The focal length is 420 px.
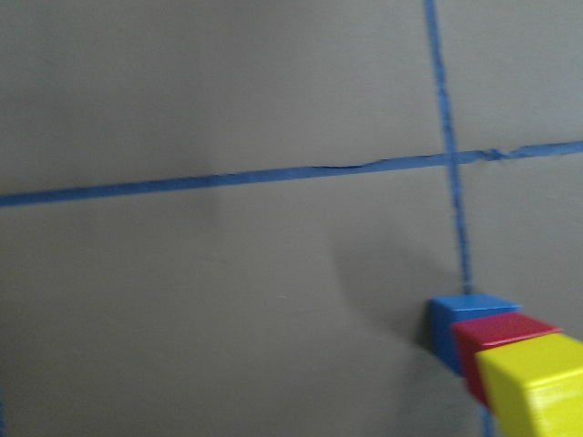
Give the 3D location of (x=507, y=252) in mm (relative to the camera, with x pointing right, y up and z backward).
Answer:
(178, -26, -350)

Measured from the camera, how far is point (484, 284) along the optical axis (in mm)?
349

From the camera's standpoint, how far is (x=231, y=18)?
339mm

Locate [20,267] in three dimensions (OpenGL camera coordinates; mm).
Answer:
(-214, -36, -333)

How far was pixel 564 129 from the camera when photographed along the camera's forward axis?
13.84 inches

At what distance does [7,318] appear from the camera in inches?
13.09

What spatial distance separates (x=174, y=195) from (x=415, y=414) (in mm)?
265

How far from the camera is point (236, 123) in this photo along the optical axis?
0.340 meters

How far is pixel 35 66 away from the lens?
33.3 cm

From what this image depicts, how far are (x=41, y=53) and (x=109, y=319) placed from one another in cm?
21.7

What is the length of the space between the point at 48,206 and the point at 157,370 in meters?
0.156

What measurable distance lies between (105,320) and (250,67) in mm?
233

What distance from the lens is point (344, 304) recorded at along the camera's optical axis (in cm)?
34.4

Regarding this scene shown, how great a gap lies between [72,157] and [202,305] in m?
0.156

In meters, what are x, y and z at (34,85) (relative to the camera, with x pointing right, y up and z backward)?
(-0.203, 0.107, -0.333)

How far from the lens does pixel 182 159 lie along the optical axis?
33.8 centimetres

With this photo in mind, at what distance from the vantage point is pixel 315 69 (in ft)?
1.123

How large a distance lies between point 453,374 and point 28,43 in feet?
1.419
